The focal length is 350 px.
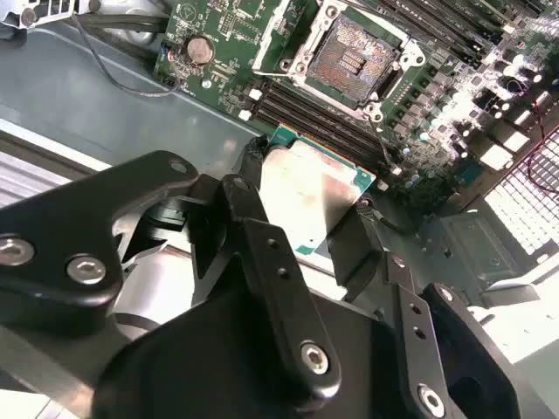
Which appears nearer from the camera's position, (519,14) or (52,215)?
(52,215)

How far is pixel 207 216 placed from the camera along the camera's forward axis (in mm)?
115

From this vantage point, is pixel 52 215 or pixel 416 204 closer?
pixel 52 215

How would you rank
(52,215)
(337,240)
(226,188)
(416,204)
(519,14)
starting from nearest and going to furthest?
(52,215)
(226,188)
(337,240)
(519,14)
(416,204)

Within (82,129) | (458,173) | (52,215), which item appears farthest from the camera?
(458,173)

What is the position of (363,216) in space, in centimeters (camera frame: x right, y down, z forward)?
(3.7, 0.4, 15.1)

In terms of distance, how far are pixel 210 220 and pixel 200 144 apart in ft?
0.514

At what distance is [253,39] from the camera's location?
0.276 m

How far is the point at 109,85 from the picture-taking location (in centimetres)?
25.6

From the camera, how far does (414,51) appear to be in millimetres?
274

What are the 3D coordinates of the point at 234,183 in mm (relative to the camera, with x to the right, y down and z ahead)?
(-15, -8, 115)

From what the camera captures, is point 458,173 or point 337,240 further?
point 458,173

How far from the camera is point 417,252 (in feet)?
0.980

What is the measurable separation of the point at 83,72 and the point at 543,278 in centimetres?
35.9

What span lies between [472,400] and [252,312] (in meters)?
0.065

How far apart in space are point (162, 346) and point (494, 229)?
0.991 feet

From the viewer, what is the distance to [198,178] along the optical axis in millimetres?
116

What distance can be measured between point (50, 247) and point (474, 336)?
0.106m

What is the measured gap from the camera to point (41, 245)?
0.062m

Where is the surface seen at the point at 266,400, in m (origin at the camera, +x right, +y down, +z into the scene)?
(-0.002, 0.034, 0.060)

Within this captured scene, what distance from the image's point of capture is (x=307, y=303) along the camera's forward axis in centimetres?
7.5

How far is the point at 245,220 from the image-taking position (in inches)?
3.66

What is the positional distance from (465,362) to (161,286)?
14.94 inches
